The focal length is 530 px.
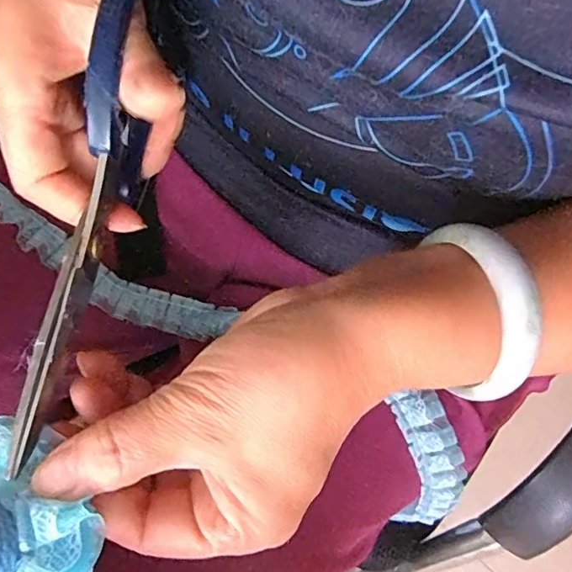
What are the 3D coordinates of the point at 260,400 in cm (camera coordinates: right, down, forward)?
(-0.8, 3.4, 15.5)

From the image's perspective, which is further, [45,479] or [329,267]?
[329,267]

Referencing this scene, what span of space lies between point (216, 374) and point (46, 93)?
12.2 cm

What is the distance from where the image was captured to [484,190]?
223mm

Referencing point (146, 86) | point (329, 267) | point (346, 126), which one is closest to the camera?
point (146, 86)

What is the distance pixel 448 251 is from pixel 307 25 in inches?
3.76

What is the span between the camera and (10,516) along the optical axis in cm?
15.3

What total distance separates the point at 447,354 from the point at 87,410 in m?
0.12

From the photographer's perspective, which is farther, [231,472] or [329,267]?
[329,267]

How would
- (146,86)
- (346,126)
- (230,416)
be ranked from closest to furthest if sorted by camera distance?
(230,416) < (146,86) < (346,126)

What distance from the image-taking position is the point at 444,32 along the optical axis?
0.17 m

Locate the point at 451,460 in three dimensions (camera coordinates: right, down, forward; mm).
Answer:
(91, 97, 289)

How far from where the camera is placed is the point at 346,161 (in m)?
0.25

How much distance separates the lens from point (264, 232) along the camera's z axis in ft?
1.09

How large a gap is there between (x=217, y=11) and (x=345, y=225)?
128mm

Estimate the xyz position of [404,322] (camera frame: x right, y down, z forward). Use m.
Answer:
(0.038, 0.012, 0.173)

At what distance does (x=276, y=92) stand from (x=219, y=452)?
165 mm

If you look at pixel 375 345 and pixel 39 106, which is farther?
pixel 39 106

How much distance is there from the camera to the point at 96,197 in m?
0.19

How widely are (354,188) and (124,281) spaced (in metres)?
0.18

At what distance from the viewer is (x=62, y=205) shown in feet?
0.67

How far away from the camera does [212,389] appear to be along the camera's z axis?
0.15 metres

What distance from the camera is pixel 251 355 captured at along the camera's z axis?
160mm
